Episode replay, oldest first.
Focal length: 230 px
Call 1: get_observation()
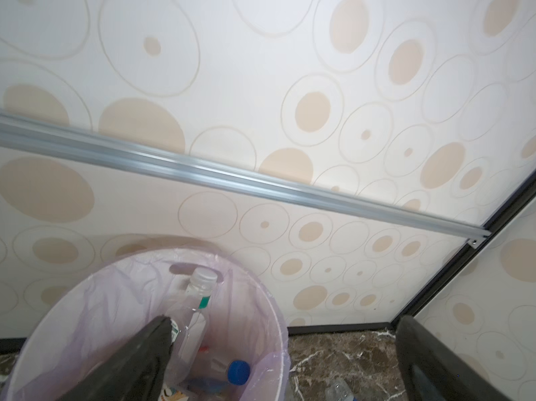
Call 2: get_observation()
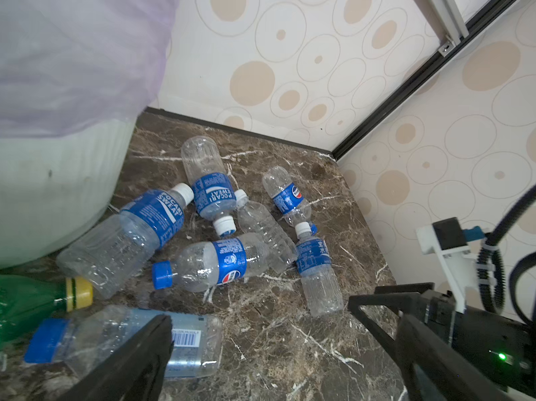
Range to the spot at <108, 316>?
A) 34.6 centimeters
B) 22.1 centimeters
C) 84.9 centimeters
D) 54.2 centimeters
B
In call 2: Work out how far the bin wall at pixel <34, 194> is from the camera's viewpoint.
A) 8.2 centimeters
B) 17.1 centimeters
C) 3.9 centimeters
B
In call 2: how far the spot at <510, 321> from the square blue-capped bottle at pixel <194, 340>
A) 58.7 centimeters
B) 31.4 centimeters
B
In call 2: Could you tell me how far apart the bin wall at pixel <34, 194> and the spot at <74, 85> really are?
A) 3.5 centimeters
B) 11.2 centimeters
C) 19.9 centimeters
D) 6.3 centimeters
B
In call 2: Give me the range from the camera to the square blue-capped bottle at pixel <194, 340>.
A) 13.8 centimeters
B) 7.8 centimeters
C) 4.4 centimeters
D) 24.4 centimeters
D
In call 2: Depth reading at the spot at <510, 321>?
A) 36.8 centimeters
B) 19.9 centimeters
B
